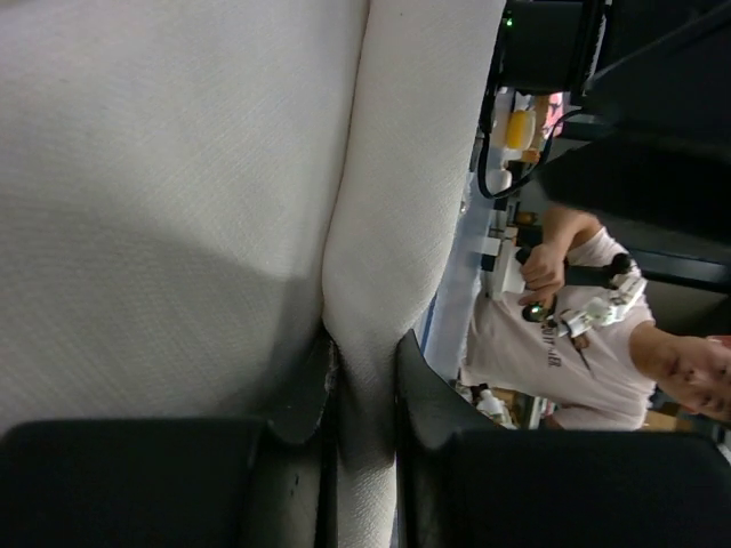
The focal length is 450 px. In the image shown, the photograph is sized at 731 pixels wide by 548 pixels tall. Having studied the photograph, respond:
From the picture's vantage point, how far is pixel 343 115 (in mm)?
134

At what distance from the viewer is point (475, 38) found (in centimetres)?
13.7

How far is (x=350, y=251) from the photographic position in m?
0.132

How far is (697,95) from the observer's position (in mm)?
97

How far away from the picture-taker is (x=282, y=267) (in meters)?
0.113

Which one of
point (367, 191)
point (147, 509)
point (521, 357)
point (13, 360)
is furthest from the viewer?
point (521, 357)

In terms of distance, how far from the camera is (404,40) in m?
0.133

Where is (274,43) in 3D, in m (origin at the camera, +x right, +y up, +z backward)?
(-0.021, 0.050, -0.095)

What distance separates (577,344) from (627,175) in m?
0.961

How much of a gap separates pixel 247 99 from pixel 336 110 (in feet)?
0.144

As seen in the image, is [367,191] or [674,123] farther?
[367,191]

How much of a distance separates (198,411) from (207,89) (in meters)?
0.062

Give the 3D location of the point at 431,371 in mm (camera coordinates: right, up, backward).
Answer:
(14, -22, -105)

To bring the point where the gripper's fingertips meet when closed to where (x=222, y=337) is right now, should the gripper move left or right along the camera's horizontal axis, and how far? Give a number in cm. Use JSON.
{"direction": "left", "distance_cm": 3.0}

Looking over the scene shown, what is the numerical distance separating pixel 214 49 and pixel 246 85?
0.036 ft

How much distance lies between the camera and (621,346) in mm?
985

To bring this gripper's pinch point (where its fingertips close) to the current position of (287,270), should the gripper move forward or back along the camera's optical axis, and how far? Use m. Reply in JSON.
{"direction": "back", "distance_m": 0.034}

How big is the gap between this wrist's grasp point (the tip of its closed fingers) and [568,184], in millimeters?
87

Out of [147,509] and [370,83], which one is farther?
[370,83]

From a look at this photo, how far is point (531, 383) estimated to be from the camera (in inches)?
41.85

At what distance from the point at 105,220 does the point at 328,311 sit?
0.255ft

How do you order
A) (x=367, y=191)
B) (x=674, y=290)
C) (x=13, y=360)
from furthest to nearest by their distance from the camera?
(x=674, y=290) → (x=367, y=191) → (x=13, y=360)

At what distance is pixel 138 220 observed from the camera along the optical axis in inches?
2.75

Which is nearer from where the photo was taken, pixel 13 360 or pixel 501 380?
pixel 13 360

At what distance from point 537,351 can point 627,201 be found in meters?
0.968

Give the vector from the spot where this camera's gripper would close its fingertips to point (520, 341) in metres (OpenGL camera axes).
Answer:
(0.356, -0.139, -0.917)

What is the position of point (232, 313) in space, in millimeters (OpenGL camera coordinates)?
(-30, -8, -97)
